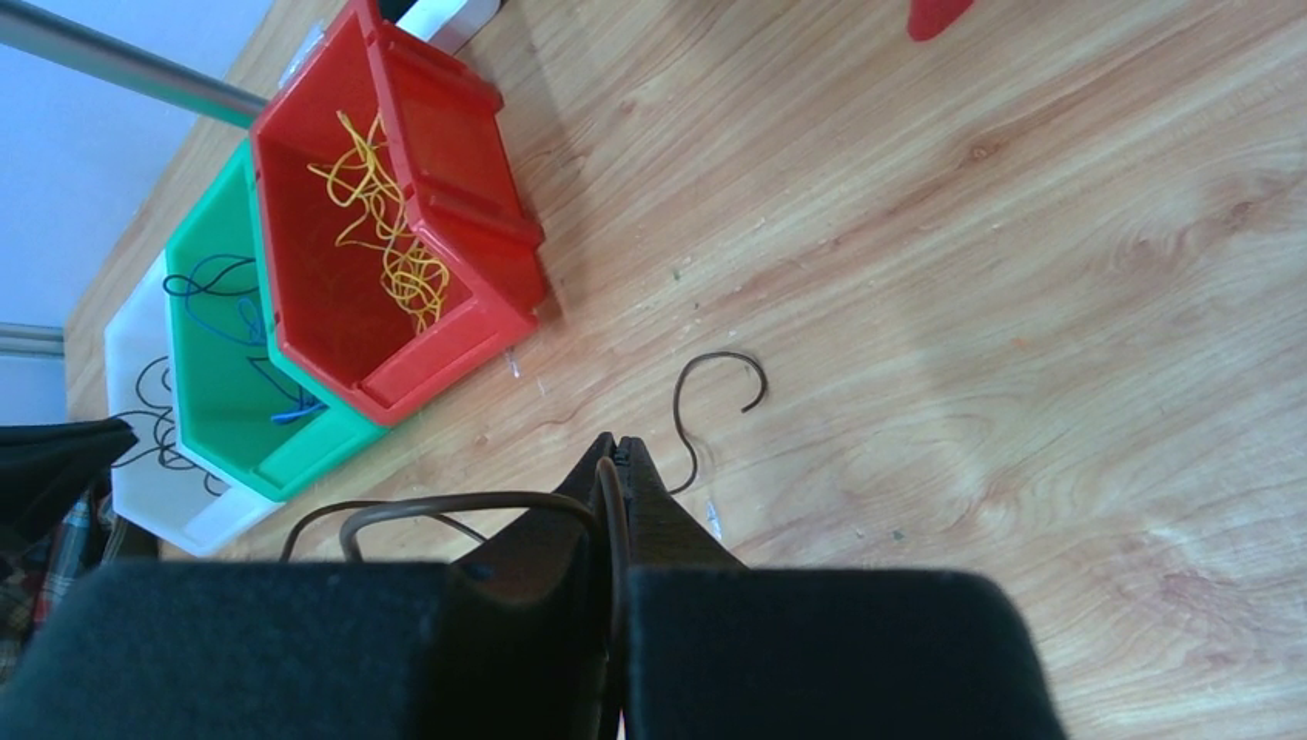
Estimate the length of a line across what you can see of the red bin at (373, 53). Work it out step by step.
True span: about 17.5 cm
Edge pixels: (290, 358), (497, 94)
Span in pixels = sqrt((497 - 290)^2 + (358 - 94)^2) = 335 px
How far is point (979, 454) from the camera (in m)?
0.211
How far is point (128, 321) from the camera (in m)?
0.476
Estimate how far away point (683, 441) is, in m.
0.276
